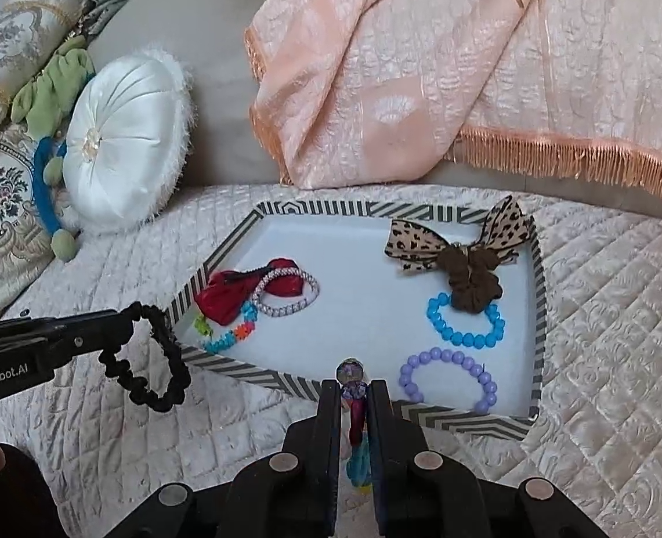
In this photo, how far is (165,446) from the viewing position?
24.7 cm

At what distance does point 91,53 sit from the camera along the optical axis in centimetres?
67.7

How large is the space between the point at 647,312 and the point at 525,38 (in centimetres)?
33.0

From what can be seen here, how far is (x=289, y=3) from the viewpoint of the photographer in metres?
0.453

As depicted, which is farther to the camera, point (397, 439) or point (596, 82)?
point (596, 82)

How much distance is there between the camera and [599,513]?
0.446 feet

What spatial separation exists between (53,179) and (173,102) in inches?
15.07

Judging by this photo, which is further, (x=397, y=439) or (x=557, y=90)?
(x=557, y=90)

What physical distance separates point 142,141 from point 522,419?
25.40 inches

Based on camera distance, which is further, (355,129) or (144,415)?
(355,129)

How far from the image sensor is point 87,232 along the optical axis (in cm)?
64.6

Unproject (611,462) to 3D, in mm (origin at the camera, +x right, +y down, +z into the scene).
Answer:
(189, 126, 159)

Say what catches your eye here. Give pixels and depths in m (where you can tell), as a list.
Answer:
- black scrunchie [150, 360]: 0.330 m
- orange-yellow bead bracelet [355, 412]
- striped-rim tray [220, 261]: 0.396 m

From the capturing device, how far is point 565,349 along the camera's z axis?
0.239 m

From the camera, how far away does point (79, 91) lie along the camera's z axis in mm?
682

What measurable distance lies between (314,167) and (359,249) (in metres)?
0.203

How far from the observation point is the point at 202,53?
551mm

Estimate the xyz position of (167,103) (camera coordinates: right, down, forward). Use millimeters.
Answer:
(-289, -298, 542)
